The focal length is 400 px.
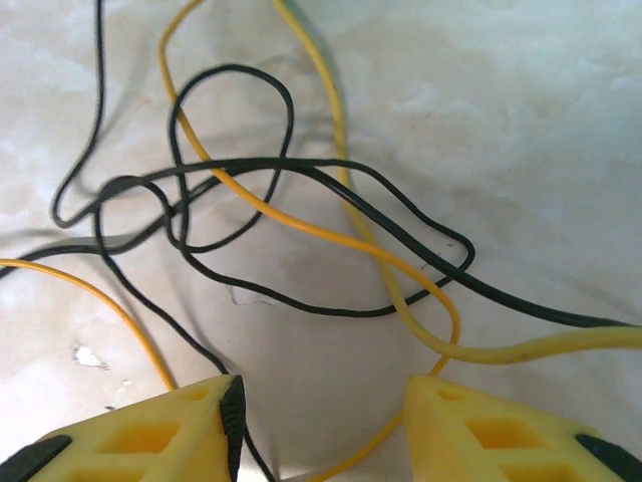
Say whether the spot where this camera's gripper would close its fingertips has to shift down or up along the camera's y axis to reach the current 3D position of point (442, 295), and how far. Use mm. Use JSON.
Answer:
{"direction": "up", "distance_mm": 22}

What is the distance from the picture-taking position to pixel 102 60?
0.13 metres

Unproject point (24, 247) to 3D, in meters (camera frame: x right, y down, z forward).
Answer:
(-0.093, 0.001, 0.122)

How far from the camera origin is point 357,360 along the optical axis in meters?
0.11

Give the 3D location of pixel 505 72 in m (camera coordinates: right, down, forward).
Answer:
(0.052, -0.049, 0.112)

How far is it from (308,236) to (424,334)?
4.1 centimetres

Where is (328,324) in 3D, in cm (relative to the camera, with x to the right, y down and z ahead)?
(0.2, 2.2, 11.0)

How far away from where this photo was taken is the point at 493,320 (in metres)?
0.11

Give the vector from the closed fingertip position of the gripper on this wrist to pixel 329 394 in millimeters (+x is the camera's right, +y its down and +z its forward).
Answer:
(2, 6, 15)

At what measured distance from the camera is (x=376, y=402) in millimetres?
107

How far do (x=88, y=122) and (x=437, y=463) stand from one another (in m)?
0.13

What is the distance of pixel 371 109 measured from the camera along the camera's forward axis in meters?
0.12

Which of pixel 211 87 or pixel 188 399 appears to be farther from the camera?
pixel 211 87

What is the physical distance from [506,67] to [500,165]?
1.13 inches

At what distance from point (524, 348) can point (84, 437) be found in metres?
0.09

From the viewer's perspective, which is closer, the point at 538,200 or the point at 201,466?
the point at 201,466

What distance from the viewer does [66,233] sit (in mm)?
121

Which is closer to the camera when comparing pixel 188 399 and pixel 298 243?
pixel 188 399

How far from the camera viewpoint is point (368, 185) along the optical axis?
0.11 m

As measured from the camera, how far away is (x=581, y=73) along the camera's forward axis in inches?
4.31

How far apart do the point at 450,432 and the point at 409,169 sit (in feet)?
0.23

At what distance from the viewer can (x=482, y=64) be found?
0.369ft

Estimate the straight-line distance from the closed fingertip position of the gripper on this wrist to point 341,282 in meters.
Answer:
0.03

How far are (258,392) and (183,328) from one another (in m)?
0.03

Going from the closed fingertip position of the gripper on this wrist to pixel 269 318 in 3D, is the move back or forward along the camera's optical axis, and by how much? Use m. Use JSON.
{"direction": "forward", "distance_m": 0.019}
